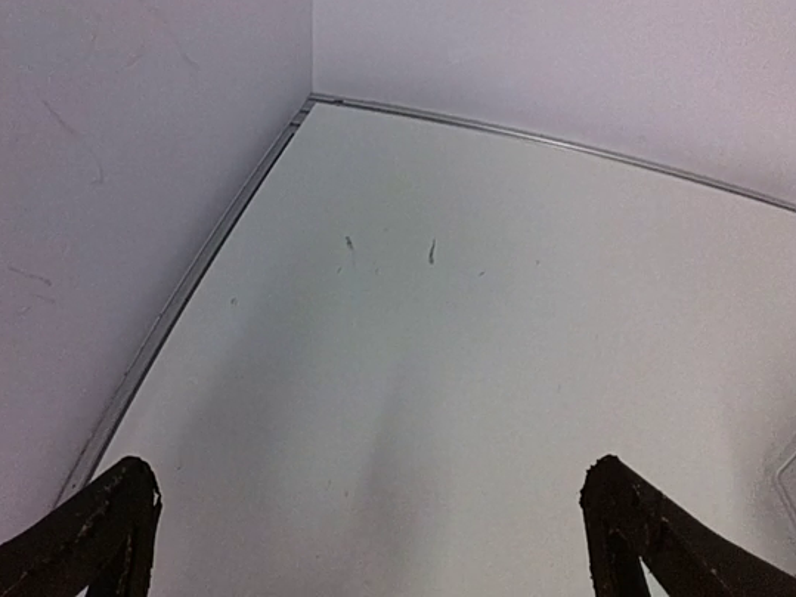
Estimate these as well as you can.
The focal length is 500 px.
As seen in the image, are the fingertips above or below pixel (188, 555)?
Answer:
above
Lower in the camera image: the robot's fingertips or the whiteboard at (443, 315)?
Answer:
the robot's fingertips
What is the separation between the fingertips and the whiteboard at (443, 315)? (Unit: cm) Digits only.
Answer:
24.5
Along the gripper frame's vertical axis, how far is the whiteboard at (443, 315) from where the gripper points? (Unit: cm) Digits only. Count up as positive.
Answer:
-10.6
